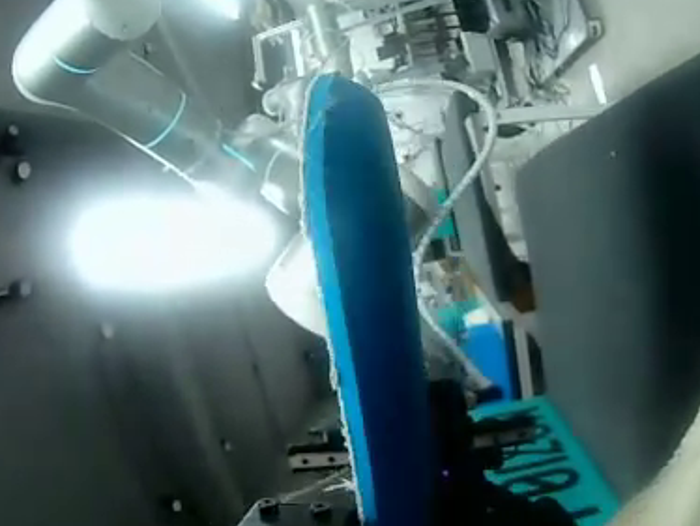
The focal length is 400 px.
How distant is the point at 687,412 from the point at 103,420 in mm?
3005

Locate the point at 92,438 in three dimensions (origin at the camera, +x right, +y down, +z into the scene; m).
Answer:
(-1.807, 1.073, 2.079)

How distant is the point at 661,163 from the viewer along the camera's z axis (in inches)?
7.26

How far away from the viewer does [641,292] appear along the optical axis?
0.240 metres

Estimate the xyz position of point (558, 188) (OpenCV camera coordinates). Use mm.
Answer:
(231, -93, 400)

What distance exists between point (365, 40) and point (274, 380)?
3.910 meters

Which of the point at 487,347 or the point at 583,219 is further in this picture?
the point at 487,347

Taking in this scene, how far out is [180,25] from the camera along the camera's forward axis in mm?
3872

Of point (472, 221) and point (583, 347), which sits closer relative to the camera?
point (583, 347)

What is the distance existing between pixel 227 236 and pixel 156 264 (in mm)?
1019

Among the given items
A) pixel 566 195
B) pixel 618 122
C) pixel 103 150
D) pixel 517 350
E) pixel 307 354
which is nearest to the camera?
pixel 618 122

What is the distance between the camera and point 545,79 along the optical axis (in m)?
1.861

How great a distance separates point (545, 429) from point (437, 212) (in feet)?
1.259

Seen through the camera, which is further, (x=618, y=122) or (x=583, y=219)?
(x=583, y=219)

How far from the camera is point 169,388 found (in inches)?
115.27

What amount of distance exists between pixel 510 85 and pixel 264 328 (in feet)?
12.317

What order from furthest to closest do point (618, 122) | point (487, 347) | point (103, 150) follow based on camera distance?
point (103, 150) → point (487, 347) → point (618, 122)

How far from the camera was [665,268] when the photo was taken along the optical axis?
20.0 centimetres

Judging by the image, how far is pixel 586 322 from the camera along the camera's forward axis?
37.3 cm

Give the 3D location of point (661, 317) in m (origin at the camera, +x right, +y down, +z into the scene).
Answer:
(0.214, 0.029, 0.210)

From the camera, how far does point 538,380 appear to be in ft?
4.130

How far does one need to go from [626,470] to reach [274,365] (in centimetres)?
473.1

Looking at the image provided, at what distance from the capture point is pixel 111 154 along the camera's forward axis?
9.026 ft
